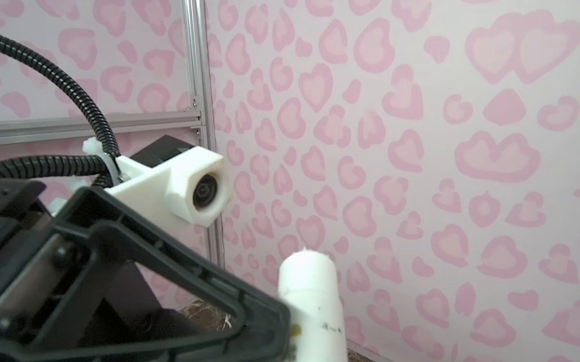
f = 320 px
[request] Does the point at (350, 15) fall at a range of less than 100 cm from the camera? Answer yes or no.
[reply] yes
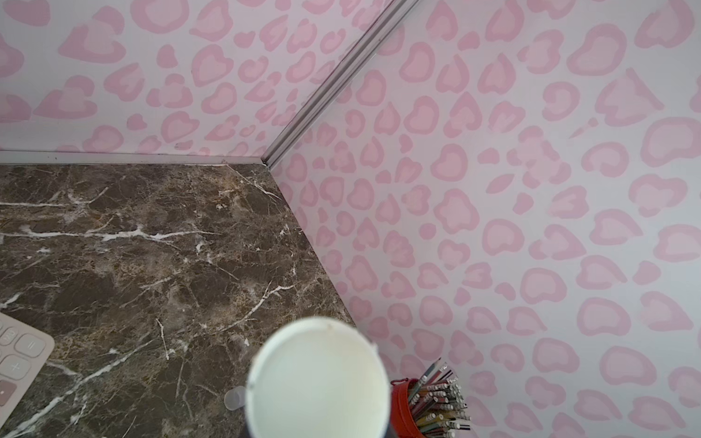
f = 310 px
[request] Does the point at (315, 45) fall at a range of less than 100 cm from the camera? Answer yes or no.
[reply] yes
